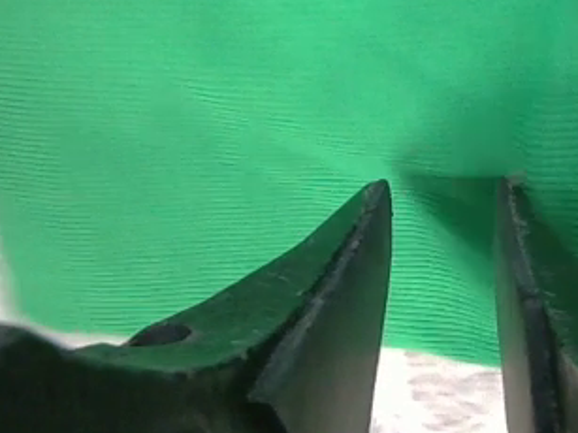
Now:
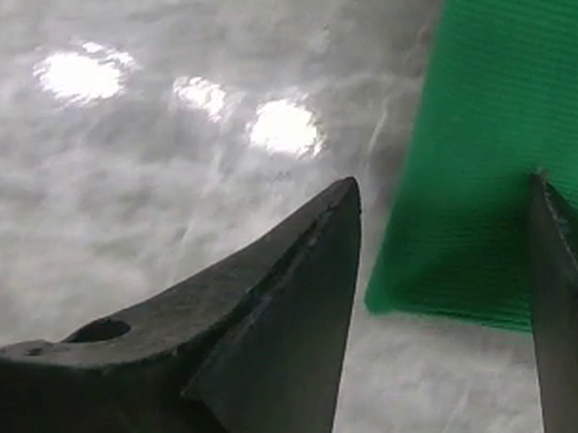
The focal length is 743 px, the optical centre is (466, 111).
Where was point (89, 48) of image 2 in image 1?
out of view
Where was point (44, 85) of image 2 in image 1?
out of view
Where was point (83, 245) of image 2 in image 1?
out of view
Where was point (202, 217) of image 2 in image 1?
out of view
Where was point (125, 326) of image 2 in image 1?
on the gripper
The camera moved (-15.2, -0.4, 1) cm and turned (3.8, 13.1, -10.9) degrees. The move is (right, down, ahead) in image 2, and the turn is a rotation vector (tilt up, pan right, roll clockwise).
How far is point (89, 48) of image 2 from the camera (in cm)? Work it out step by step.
In image 1: out of view, so can't triangulate
Depth by eye ~ 16.3 cm
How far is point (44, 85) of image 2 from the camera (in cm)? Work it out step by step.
In image 1: out of view, so can't triangulate
Depth by eye ~ 16.5 cm
